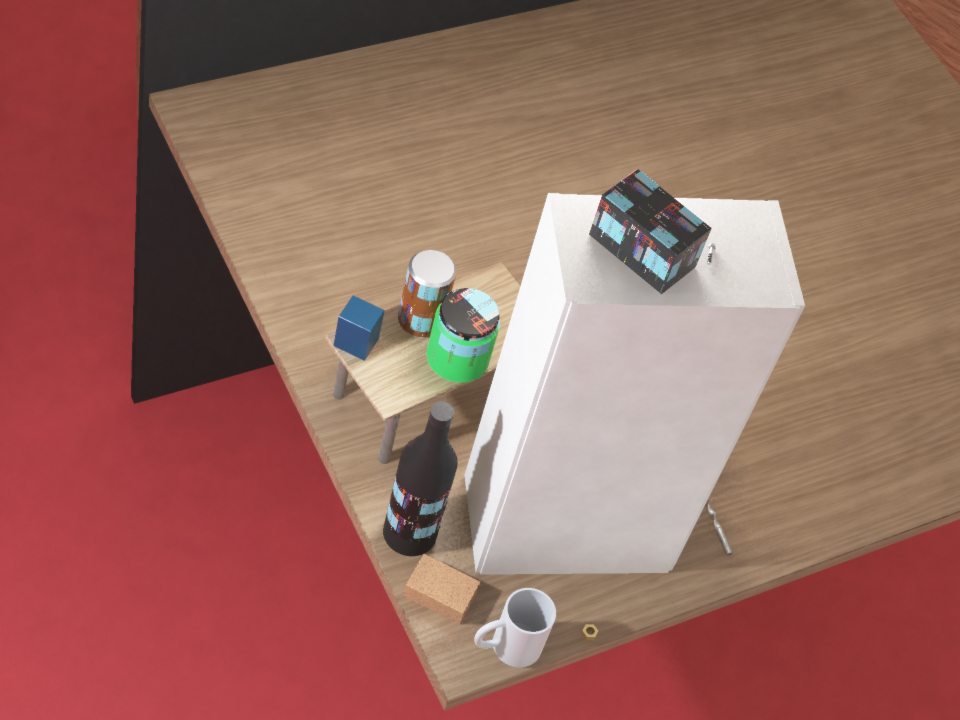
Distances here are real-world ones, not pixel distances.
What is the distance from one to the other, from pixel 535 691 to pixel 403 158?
3.522 ft

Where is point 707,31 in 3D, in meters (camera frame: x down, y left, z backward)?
(-0.584, -0.404, -3.287)

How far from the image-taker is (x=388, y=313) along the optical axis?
2613mm

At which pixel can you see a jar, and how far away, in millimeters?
(463, 335), 2475 millimeters

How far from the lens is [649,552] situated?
255.5 cm

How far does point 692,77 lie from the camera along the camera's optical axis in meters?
3.211

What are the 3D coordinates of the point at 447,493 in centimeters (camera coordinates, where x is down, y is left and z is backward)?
(17.7, 4.3, -245.4)

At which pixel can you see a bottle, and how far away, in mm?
[422,486], 2412 mm

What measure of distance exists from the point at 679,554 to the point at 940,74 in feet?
3.983

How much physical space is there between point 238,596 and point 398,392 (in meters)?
1.063

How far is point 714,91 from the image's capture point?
320.0 cm

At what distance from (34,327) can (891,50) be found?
176.2 cm

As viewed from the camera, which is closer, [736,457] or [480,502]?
[480,502]

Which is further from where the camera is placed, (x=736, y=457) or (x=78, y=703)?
(x=78, y=703)

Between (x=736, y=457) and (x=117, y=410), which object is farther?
(x=117, y=410)

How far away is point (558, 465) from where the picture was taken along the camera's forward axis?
2345 mm

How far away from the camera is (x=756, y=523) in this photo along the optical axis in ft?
8.804

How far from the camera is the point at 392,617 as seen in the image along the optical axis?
3.489 metres

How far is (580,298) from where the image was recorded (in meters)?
2.074
